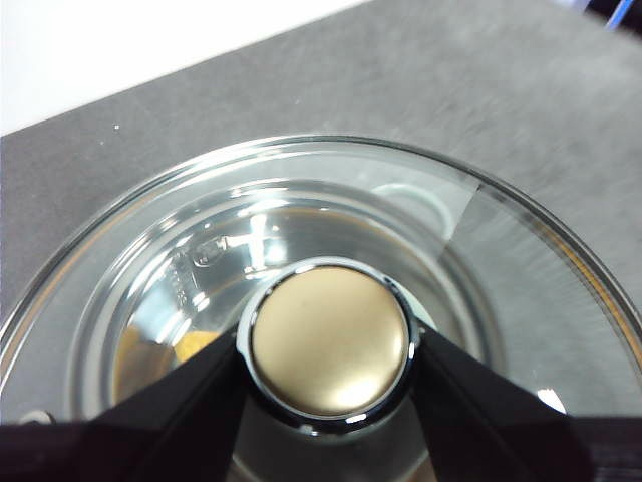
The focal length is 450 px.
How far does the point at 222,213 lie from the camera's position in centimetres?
19.0

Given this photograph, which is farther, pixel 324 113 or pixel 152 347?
pixel 324 113

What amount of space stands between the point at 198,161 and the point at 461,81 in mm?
529

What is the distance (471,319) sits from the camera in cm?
18.8

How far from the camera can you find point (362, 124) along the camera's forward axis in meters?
0.57

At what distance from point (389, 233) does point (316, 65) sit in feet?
1.62

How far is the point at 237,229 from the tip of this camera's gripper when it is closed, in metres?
0.08

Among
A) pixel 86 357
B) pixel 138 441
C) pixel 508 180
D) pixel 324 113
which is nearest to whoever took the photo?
pixel 138 441

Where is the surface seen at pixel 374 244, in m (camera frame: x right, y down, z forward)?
(0.020, 0.001, 0.197)

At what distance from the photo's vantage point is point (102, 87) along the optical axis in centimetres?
55.6

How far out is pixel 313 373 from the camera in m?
0.10

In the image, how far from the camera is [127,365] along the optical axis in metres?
0.17

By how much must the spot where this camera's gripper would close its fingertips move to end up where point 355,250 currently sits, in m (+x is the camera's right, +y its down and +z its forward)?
(0.012, -0.023, 0.063)

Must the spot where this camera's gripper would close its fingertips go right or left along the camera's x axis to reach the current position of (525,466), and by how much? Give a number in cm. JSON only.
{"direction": "right", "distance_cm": 2.9}

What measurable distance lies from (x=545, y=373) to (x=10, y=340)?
383 millimetres

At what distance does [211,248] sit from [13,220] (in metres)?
0.38

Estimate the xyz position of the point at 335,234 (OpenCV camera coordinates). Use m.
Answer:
(0.003, -0.003, 0.197)

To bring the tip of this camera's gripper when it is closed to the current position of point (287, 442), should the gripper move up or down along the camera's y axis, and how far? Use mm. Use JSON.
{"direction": "down", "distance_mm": 24}

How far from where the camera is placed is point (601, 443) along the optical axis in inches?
2.12

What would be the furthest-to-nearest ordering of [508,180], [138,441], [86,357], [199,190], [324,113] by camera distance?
[324,113] > [508,180] > [199,190] > [86,357] > [138,441]

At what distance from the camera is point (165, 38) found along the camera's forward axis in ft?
1.86

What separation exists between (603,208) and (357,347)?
51.3 centimetres

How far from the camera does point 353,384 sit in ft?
0.32

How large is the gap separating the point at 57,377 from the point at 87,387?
0.034 ft

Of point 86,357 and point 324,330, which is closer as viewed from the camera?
point 324,330

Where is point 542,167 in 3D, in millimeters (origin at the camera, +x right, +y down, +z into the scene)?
(254, -88, 543)

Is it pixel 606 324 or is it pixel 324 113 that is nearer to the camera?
pixel 606 324
